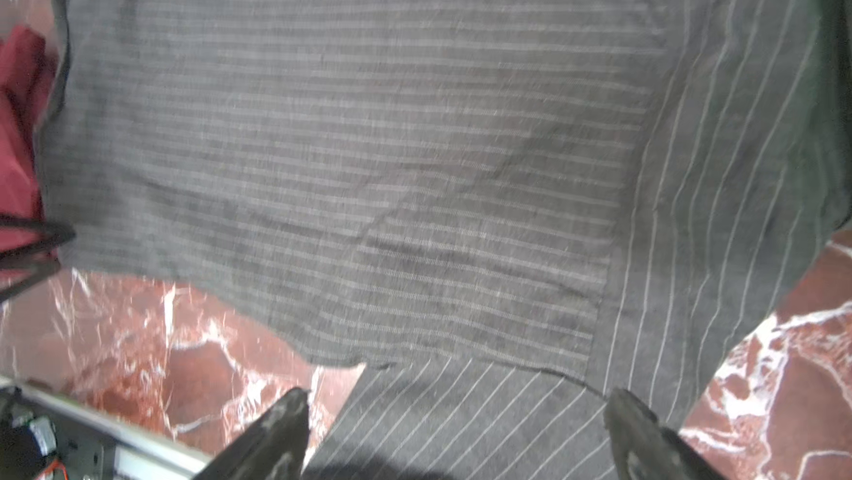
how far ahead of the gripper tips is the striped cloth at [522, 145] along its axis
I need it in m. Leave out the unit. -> 0.154
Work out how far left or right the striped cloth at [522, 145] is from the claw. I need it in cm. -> 4.9 right
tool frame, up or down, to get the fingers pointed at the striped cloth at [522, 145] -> up
